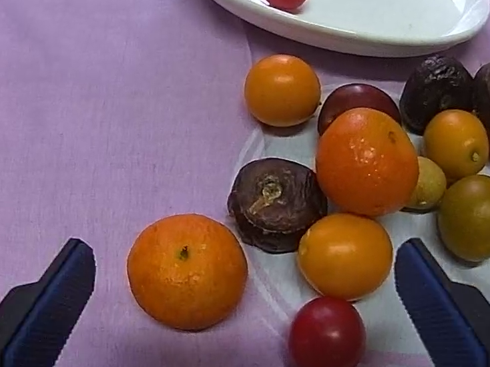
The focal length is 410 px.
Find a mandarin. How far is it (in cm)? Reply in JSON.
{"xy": [187, 271], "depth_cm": 13.2}
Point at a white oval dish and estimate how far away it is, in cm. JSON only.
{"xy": [383, 15], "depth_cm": 28.6}
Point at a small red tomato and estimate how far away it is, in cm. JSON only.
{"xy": [326, 336], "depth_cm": 12.7}
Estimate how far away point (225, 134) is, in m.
0.212
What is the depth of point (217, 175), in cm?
19.5
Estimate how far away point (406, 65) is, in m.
0.257
